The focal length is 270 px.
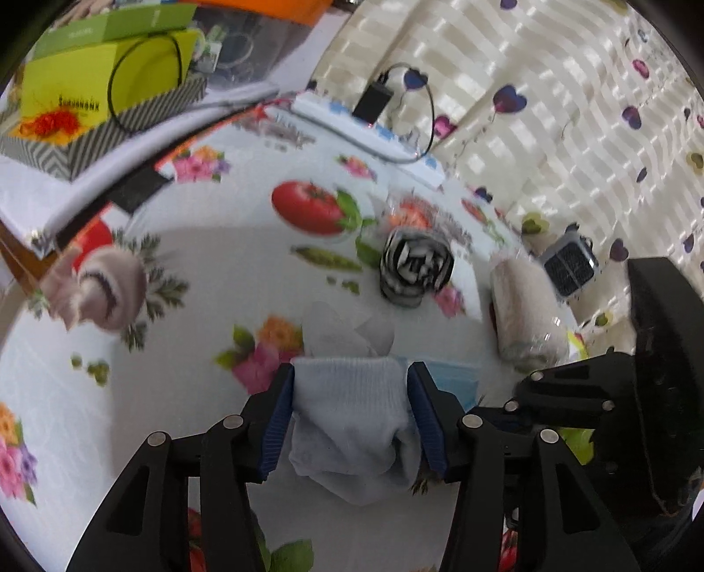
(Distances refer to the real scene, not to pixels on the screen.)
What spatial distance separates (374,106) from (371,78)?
12.6 centimetres

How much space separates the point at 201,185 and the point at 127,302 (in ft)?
0.351

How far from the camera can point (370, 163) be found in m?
0.323

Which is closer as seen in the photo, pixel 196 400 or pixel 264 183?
pixel 196 400

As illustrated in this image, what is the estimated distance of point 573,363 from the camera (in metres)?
0.127

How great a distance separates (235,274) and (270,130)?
0.687ft

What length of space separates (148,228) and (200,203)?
0.043 metres

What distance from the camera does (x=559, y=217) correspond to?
483 millimetres

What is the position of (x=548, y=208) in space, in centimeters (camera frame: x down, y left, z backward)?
(-20.8, -45.5, -47.7)

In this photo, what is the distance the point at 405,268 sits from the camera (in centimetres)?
19.2

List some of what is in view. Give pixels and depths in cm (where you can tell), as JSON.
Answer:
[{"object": "white power strip", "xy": [374, 132], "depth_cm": 33.9}, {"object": "light grey work glove", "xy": [352, 409], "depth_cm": 10.5}, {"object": "striped tray", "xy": [89, 151]}, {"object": "small heater", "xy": [570, 266], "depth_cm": 42.2}, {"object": "rolled black-and-white striped cloth", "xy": [416, 264], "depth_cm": 19.7}, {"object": "round table", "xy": [198, 273], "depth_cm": 13.7}]

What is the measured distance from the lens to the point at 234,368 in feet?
0.398

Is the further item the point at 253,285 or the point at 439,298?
the point at 439,298

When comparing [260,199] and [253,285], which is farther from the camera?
[260,199]

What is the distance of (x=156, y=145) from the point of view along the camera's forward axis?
0.172 metres

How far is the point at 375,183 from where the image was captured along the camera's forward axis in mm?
294

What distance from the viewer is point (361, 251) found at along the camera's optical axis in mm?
213

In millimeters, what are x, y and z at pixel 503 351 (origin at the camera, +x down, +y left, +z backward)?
(49, -144, -225)
